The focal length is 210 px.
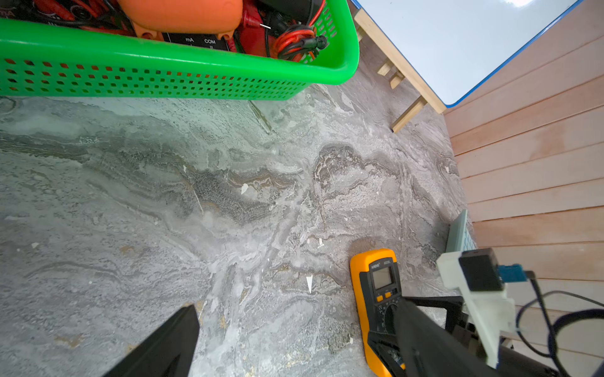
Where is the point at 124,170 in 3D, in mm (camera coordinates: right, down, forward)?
(-149, -18, 183)

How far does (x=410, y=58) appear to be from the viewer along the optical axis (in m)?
0.333

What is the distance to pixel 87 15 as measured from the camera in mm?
153

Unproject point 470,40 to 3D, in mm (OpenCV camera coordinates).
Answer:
(257, -212, 313)

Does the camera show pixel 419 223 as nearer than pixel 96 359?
No

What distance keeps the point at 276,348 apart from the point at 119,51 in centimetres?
25.6

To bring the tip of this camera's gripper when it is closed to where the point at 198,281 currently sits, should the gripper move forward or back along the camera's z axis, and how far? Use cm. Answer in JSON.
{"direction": "forward", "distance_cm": 9.9}

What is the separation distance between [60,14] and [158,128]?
0.086 metres

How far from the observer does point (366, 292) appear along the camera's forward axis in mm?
267

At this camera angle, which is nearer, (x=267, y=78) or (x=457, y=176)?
(x=267, y=78)

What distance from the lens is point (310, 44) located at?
211 millimetres

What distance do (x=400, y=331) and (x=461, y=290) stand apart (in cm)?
15.3

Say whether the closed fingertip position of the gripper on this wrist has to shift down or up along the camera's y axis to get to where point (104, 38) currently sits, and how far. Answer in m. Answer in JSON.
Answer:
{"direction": "up", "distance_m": 0.126}

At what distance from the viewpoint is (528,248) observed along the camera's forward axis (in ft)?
1.611

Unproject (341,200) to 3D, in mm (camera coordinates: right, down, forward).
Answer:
(66, 11, 313)

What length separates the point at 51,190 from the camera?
0.156m

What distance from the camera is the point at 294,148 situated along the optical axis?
11.31 inches

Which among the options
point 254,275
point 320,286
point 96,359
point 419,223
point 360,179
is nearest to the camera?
point 96,359

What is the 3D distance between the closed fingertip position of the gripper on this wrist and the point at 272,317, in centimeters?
14.9

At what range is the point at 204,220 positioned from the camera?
20.8 centimetres

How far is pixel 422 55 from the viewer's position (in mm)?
330

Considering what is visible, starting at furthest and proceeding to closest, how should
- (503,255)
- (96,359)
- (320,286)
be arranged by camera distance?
(503,255), (320,286), (96,359)

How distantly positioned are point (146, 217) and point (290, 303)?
0.539 ft

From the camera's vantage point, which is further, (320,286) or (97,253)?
(320,286)

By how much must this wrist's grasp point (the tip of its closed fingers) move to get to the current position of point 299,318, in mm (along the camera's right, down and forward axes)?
(2, 82, 142)

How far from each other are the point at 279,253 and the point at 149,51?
19.8 cm
